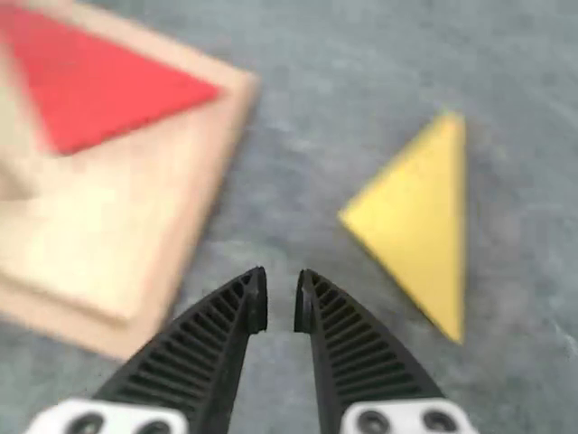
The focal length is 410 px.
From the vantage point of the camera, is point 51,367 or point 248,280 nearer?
point 248,280

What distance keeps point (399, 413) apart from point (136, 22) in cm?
17.2

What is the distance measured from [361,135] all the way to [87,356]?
5.59 inches

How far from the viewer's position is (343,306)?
0.364ft

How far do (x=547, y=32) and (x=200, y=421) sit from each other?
0.740 ft

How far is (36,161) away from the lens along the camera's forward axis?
15.8cm

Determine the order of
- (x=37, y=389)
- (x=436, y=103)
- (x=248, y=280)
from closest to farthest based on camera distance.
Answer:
(x=248, y=280) < (x=37, y=389) < (x=436, y=103)

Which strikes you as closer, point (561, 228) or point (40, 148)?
point (40, 148)

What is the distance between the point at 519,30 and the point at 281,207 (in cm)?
14.4

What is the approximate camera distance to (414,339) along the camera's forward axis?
0.171 meters

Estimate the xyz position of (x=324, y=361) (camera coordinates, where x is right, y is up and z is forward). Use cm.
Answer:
(0.6, -3.3, 9.3)

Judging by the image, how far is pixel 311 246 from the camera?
0.170 m

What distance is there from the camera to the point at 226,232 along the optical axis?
166 mm

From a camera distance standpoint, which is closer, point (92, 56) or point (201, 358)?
point (201, 358)

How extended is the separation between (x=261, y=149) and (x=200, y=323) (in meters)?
0.088

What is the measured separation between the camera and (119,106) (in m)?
0.159

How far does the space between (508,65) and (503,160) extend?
4.6 centimetres

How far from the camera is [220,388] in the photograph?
0.294 ft

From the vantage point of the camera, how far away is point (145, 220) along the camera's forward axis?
0.520 ft

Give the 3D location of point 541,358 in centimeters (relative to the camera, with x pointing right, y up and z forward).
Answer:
(10.7, -6.2, 17.8)

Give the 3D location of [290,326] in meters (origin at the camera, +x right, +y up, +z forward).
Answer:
(-0.003, -0.045, 0.167)

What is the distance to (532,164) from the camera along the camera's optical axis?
188 mm

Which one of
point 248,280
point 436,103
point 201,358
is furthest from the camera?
point 436,103
